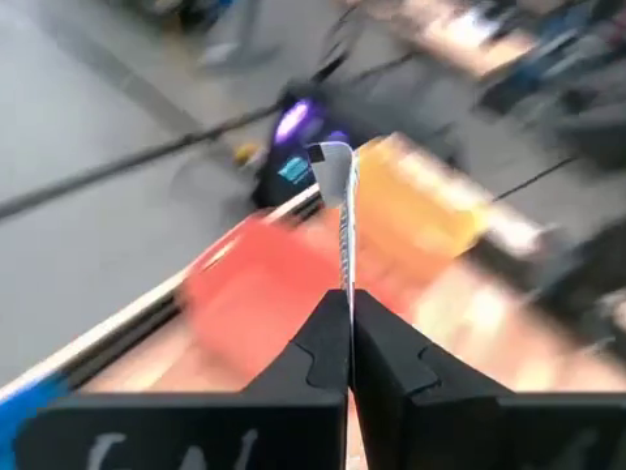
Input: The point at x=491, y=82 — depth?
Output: 5.6 feet.
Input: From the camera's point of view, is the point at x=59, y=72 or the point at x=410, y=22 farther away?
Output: The point at x=59, y=72.
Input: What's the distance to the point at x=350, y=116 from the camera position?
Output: 4.0 feet.
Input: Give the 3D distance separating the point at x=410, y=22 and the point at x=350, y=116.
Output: 2.5 feet.
